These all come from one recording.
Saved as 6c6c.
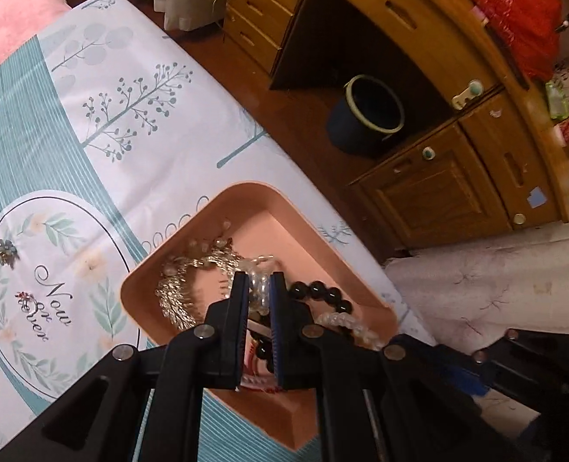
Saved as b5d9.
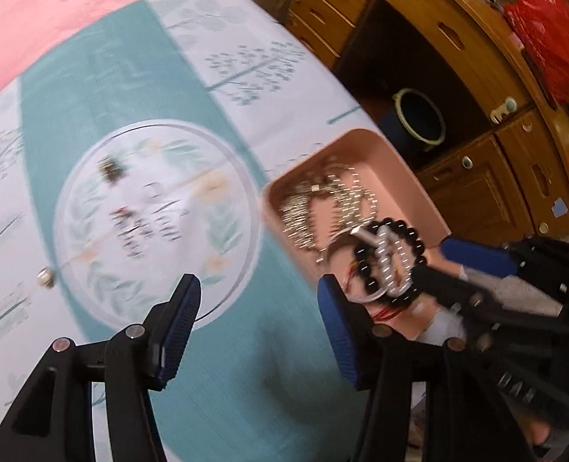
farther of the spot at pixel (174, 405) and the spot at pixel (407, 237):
The spot at pixel (407, 237)
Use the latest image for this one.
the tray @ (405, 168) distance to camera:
22.2 centimetres
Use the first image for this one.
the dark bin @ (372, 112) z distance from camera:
92.5 centimetres
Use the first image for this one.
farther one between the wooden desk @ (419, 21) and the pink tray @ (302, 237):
The wooden desk
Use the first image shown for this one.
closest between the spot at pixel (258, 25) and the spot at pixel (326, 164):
The spot at pixel (258, 25)
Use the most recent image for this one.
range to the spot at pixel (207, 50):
25.1 centimetres
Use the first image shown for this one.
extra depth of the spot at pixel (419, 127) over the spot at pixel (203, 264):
68.8 centimetres
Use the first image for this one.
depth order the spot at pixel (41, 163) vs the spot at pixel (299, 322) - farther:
The spot at pixel (41, 163)
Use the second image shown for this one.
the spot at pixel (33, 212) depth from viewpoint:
18.7 centimetres
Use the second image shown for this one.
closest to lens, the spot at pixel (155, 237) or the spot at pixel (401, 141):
The spot at pixel (155, 237)
